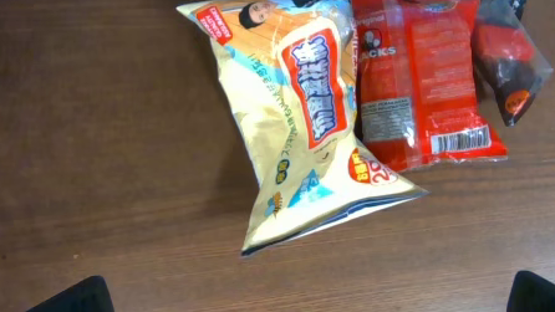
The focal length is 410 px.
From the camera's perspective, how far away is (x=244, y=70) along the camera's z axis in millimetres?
300

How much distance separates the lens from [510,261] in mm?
327

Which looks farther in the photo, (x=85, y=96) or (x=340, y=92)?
(x=85, y=96)

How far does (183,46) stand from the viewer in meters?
0.337

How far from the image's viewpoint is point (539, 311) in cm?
7.9

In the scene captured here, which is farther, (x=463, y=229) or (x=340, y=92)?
(x=463, y=229)

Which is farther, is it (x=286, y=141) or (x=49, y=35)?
(x=49, y=35)

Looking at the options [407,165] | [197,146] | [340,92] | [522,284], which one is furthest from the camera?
[197,146]

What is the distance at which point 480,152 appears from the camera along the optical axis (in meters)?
0.293

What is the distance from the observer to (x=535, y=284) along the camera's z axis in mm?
81

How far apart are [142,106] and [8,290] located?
0.169 meters

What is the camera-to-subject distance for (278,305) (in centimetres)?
32.1

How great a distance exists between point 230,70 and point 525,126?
10.16 inches

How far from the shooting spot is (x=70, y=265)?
321 mm

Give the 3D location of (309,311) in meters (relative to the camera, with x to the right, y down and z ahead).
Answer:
(0.026, 0.124, 0.321)

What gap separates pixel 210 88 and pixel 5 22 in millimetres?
168

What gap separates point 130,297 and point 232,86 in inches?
7.07

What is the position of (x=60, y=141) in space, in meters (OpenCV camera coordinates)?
(-0.168, -0.012, 0.329)

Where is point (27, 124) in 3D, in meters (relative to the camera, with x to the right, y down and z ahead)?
(-0.192, -0.024, 0.329)

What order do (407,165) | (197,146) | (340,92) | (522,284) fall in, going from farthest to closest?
(197,146)
(407,165)
(340,92)
(522,284)

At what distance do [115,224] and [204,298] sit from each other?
0.090 metres

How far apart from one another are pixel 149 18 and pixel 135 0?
0.063 feet

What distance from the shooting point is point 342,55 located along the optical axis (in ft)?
0.928
